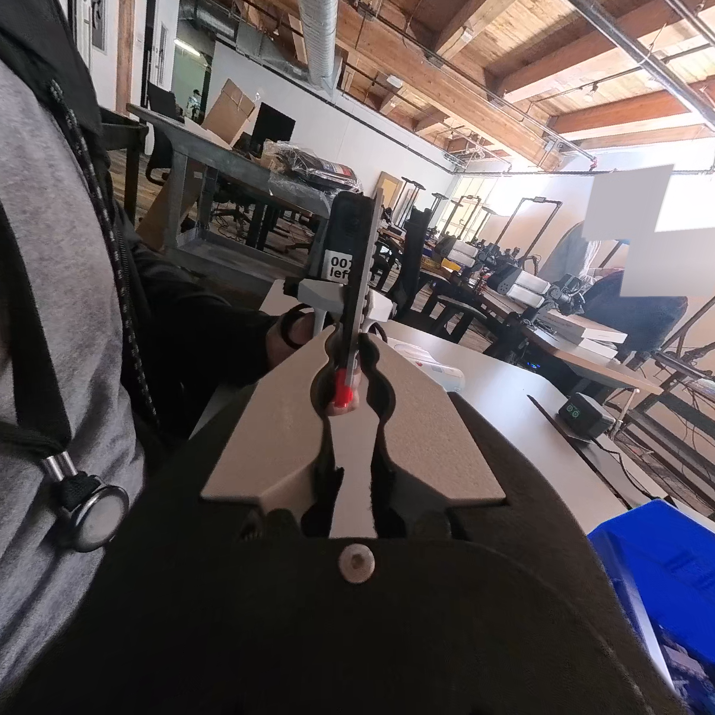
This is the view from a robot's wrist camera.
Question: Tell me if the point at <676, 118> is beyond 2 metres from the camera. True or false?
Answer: true

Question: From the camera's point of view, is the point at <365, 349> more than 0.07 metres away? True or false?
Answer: true

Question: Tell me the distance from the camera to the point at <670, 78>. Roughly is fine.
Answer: 2.7 metres

